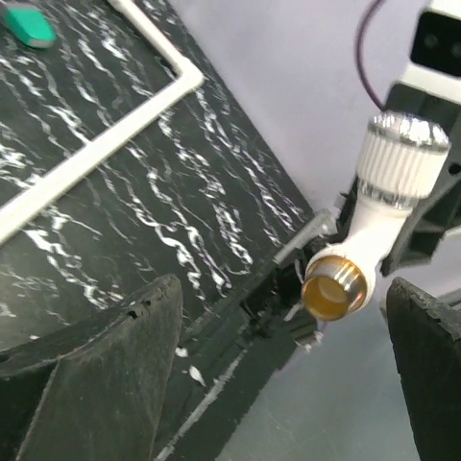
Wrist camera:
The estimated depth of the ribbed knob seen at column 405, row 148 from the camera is 17.9 cm.
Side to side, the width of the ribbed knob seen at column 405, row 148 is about 3.7 cm.
